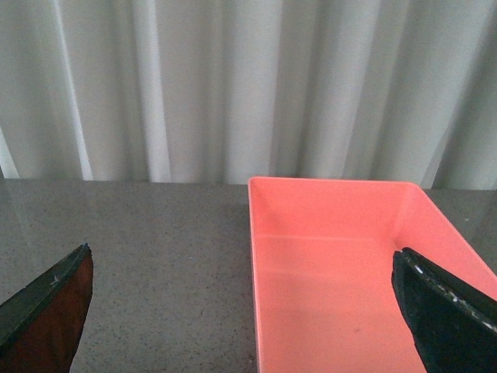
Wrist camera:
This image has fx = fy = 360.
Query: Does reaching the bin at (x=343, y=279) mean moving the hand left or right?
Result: right
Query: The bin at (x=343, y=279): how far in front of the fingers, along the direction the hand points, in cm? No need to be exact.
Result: 28 cm
